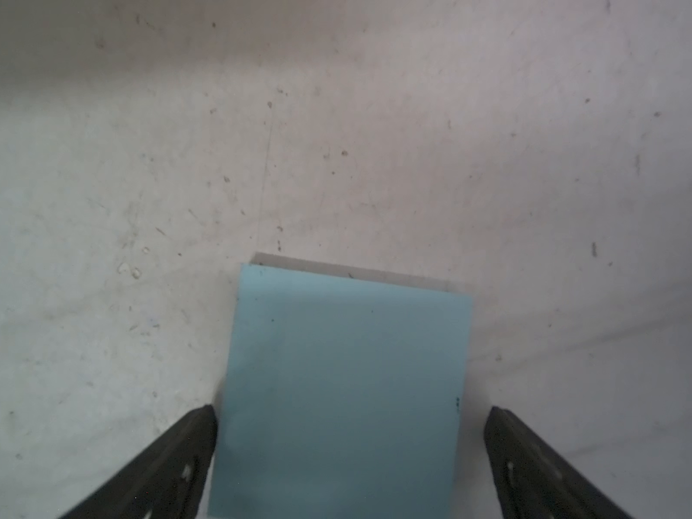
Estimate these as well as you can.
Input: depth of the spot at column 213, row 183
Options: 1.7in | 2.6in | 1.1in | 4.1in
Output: 4.1in
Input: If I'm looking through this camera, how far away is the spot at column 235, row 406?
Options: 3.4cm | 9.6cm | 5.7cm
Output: 9.6cm
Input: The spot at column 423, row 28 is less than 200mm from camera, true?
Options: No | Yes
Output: Yes
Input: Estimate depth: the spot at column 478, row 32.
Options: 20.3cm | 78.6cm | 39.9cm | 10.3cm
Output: 10.3cm
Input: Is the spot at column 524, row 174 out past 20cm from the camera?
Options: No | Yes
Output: No
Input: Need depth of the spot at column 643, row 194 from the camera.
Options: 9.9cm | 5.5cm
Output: 9.9cm
